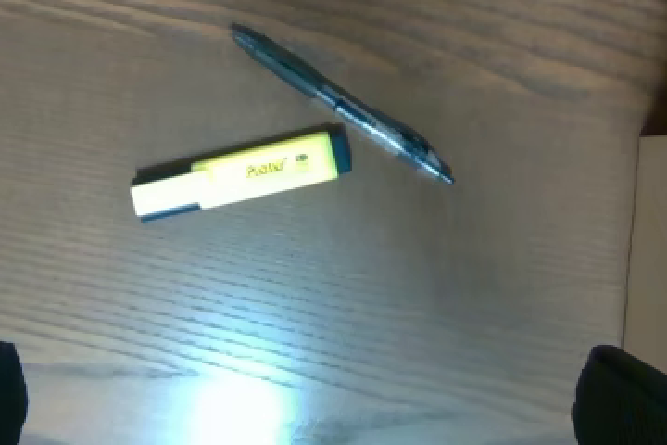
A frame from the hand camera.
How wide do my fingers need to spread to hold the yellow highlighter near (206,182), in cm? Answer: 2.6 cm.
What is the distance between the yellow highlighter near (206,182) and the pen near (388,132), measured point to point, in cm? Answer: 10.0 cm.
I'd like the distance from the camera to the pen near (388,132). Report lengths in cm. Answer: 32.3 cm.
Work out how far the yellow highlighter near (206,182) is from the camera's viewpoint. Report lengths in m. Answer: 0.317 m.
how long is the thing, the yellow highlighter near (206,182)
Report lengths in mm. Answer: 116 mm.
